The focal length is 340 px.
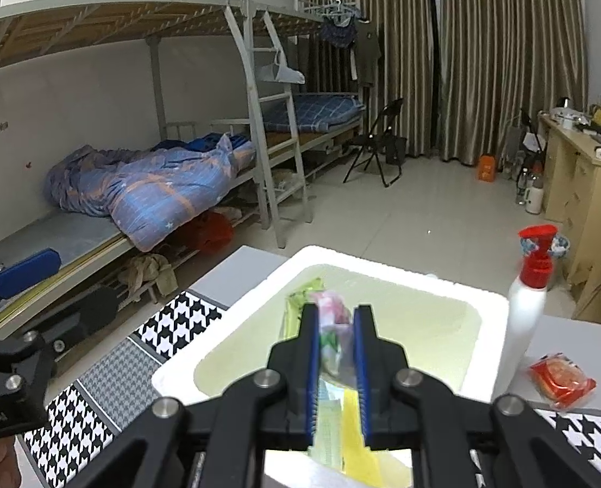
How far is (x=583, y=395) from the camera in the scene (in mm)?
236

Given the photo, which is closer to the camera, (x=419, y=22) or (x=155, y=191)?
(x=155, y=191)

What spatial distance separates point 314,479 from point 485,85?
12.177ft

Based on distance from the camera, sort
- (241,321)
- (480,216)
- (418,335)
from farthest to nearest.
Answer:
(480,216) > (418,335) > (241,321)

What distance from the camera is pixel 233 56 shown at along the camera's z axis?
9.366ft

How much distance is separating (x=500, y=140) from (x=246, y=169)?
2649 mm

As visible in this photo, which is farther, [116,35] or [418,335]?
[116,35]

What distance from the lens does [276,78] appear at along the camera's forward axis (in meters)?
1.88

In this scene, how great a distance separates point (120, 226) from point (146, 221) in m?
0.17

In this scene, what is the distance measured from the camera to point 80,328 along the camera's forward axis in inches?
4.55

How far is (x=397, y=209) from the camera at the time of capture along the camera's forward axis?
242.6 centimetres

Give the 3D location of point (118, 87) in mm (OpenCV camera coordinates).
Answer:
(-1367, -1109, 1975)

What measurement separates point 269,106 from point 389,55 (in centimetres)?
144.9

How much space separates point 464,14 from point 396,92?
3.959 ft

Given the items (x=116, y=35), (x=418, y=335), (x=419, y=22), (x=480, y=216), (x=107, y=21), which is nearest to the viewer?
(x=418, y=335)

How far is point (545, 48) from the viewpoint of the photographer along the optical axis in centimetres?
224.6

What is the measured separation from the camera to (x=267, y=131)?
2969mm

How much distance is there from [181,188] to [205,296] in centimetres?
101.3

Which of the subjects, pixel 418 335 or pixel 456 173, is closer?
pixel 418 335

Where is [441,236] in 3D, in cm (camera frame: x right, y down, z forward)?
(91.3, -4.4, 203.4)

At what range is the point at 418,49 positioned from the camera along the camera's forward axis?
298.2cm

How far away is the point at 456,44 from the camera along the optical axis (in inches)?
107.84

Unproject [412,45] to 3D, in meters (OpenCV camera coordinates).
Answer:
(1.167, -2.143, 2.989)
